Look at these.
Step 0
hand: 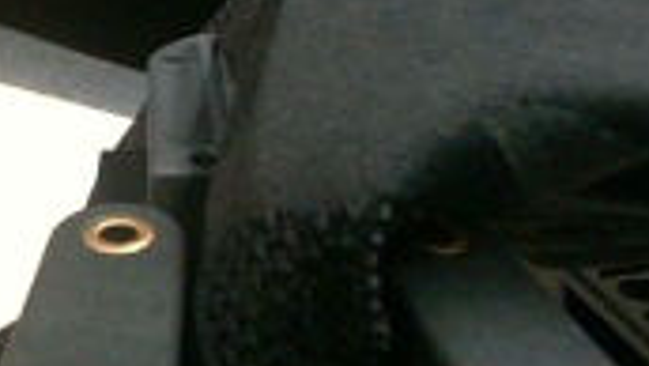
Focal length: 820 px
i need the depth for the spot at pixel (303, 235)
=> It's roughly 0.070 m from the lens.
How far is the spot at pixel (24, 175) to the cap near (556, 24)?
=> Around 0.441 m.
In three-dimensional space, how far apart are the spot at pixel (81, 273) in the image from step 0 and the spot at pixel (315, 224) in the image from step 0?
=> Just about 0.021 m.
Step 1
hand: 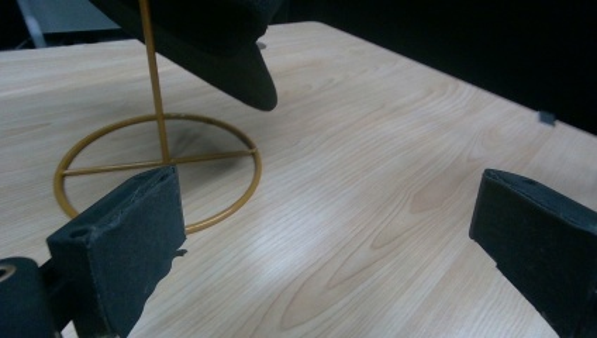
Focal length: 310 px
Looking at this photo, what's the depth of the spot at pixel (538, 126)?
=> I'd say 0.435 m.
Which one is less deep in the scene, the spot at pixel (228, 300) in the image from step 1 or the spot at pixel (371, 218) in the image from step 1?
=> Pretty sure it's the spot at pixel (228, 300) in the image from step 1.
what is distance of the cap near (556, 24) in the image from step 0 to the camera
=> 0.074 m, roughly.
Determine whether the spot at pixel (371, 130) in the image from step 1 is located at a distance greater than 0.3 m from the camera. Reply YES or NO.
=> YES.
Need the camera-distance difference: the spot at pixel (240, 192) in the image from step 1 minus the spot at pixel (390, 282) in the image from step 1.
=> About 0.045 m further away.
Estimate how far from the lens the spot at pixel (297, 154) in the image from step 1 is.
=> Depth: 0.301 m.
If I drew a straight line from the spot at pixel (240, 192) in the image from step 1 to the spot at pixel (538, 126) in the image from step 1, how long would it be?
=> roughly 0.441 m
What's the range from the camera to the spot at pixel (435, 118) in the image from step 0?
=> Roughly 0.072 m from the viewpoint.
